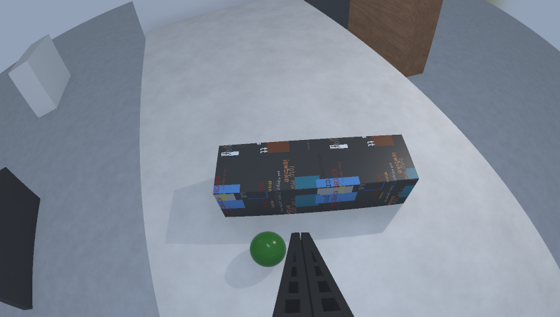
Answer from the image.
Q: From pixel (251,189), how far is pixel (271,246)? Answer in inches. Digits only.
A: 2.5
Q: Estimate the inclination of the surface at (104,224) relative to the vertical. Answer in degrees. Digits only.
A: 90
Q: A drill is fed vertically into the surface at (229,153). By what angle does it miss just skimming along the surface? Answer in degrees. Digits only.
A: 90
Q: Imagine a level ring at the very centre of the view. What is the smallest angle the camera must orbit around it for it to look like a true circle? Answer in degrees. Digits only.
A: 38
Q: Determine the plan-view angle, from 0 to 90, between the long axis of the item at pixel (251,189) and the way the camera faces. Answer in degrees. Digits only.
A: 88
